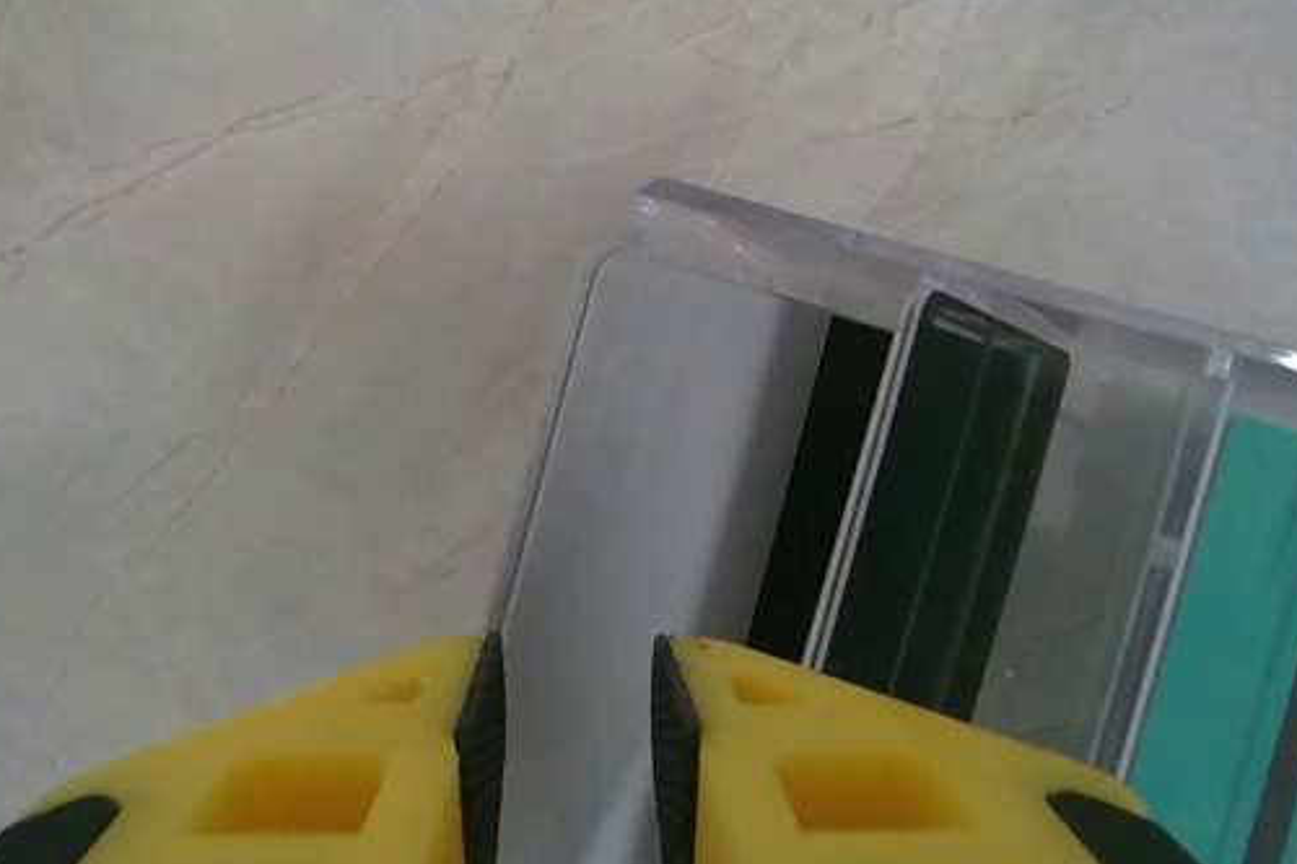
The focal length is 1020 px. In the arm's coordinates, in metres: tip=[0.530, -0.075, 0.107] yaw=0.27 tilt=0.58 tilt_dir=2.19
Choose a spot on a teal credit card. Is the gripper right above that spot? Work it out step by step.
Teal credit card: pixel (1256, 603)
Where the gripper would land: (616, 644)
Offset right in the picture: about 0.073 m
Offset up in the picture: about 0.002 m
Picture right, in the arm's axes = (cos(yaw), sin(yaw)) = (cos(0.27), sin(0.27)) = (0.964, 0.267)
Picture up, in the arm's axes = (-sin(yaw), cos(yaw)) = (-0.267, 0.964)
Move = offset right * picture right + offset up * picture up = 0.073 * (0.964, 0.267) + 0.002 * (-0.267, 0.964) = (0.070, 0.021) m
New position = tip + move = (0.530, -0.075) + (0.070, 0.021) = (0.600, -0.054) m
Distance to move = sqrt(0.070^2 + 0.021^2) = 0.073 m
Lined up (within 0.02 m)? 0.073 >= 0.02, so no
